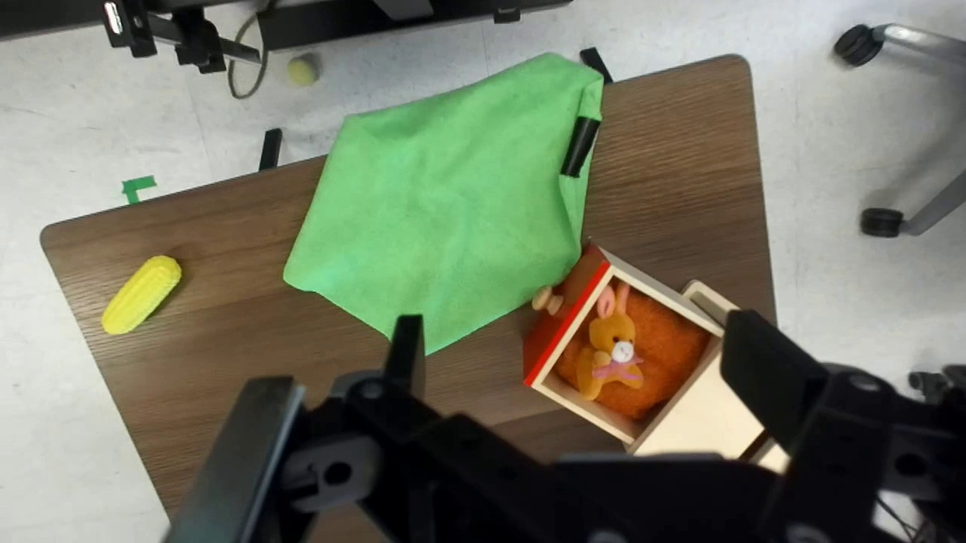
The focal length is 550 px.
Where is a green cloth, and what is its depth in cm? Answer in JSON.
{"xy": [446, 203], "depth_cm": 47.4}
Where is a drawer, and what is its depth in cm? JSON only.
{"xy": [546, 339], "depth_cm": 45.1}
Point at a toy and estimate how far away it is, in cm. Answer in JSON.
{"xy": [613, 333], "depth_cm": 43.8}
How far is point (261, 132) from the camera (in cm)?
114.8
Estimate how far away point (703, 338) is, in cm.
44.9
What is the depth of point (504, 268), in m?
0.49
